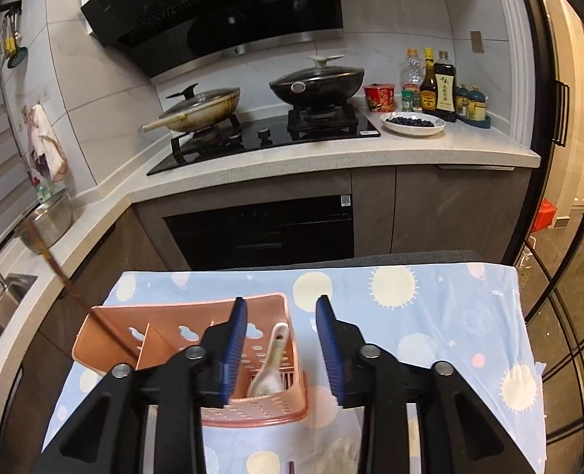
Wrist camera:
From this vantage point, how far off is the surface at x=114, y=333?

18.3 cm

For this image, determine the depth of the surface at x=144, y=219.

74.2 cm

Compare the depth of the surface at x=440, y=175 and the surface at x=442, y=264. Which is farther?

the surface at x=440, y=175

What's the difference between how far the surface at x=461, y=307 is and how far the surface at x=416, y=380 is from the camera?

19.8 cm

Compute the depth of the surface at x=169, y=189 in camera coordinates.

65.2 cm

